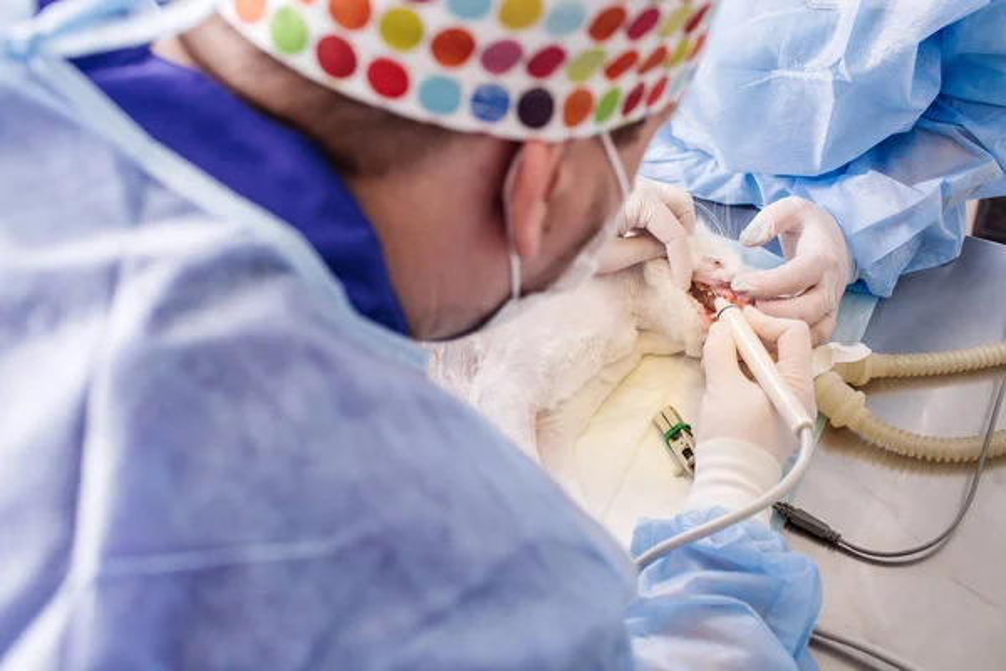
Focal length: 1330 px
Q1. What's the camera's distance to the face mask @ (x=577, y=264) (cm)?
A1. 69.8

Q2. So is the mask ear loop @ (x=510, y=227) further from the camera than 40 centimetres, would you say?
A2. Yes.

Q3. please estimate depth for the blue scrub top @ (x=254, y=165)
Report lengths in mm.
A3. 585

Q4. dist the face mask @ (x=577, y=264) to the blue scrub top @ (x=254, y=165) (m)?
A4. 0.191

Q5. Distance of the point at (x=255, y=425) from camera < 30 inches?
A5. Yes.

